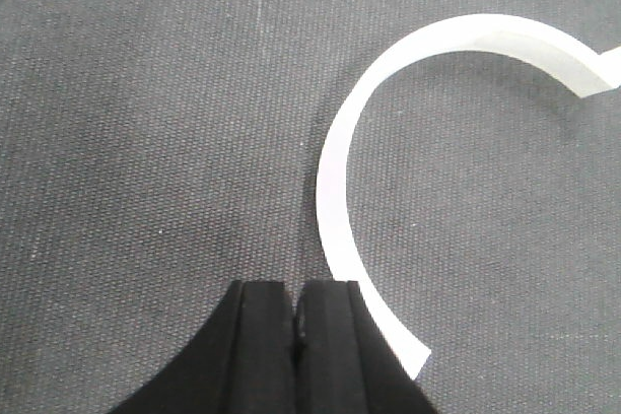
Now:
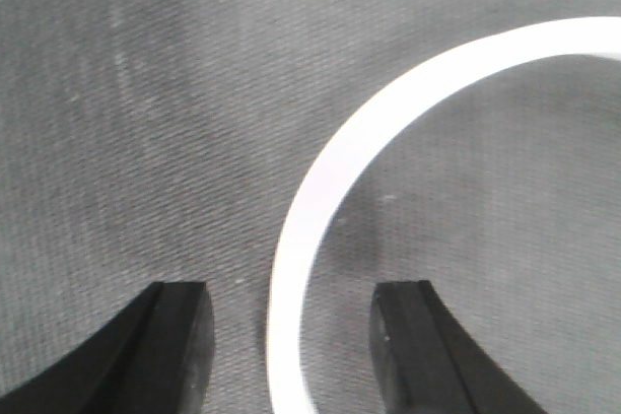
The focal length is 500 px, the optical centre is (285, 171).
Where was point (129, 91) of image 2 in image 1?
[262, 19]
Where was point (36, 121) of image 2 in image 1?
[203, 23]
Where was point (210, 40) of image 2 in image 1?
[313, 4]
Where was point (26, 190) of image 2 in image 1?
[186, 59]
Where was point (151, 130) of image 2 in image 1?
[270, 42]
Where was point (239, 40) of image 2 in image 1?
[329, 8]
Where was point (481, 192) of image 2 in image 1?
[451, 122]
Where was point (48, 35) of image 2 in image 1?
out of view
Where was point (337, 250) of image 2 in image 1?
[365, 137]
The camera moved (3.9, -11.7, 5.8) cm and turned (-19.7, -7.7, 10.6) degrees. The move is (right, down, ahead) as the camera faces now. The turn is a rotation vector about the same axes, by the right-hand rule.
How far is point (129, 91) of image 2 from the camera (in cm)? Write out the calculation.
In image 1: (262, 19)
Lens distortion: small
With the camera's turn undone = (262, 19) rotated by (19.7, 7.7, -10.6) degrees = (281, -197)
Parallax in y = -197 − 91 = -288 px
Pixels from centre = -197 − 171 = -368 px
Depth = (focal length × move down − pixels from centre × move ahead) ÷ parallax = (500 × (-11.7) − (-368) × 5.8) ÷ (-288) = (-5850 − (-2134.4)) ÷ (-288) = -3715.6 ÷ (-288) = 12.9 cm
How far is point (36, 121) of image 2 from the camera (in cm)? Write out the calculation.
In image 1: (203, 23)
Lens distortion: small
With the camera's turn undone = (203, 23) rotated by (19.7, 7.7, -10.6) degrees = (215, -173)
Parallax in y = -173 − 121 = -294 px
Pixels from centre = -173 − 171 = -344 px
Depth = (focal length × move down − pixels from centre × move ahead) ÷ parallax = (500 × (-11.7) − (-344) × 5.8) ÷ (-294) = (-5850 − (-1995.2)) ÷ (-294) = -3854.8 ÷ (-294) = 13.1 cm
